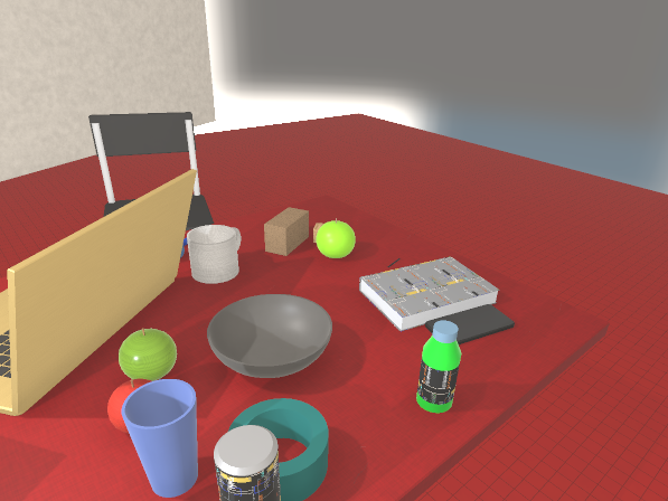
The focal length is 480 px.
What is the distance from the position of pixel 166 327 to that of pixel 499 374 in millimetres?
521

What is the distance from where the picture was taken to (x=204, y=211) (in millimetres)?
2231

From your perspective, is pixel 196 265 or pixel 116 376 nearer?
pixel 116 376

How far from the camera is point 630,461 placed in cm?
156.0

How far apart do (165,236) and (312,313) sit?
0.269m

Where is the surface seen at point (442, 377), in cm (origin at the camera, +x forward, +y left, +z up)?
(59.2, -13.5, -15.9)

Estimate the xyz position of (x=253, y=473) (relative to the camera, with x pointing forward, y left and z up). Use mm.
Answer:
(386, 65, -179)

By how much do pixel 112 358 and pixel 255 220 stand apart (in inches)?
20.91

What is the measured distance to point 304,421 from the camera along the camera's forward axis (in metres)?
0.552

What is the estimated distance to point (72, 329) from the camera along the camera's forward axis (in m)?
0.641

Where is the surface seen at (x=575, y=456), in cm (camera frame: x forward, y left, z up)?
(157.6, -82.0, -70.0)

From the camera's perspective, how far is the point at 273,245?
1012 mm

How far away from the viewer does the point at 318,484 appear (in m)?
0.517

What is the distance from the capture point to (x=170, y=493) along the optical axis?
50.6 centimetres

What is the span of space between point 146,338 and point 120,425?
0.121 metres

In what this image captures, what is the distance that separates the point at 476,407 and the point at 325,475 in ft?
0.741

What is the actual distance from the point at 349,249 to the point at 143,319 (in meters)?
0.402

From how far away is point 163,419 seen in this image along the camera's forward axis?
52.5 centimetres

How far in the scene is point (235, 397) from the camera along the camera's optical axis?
642 millimetres
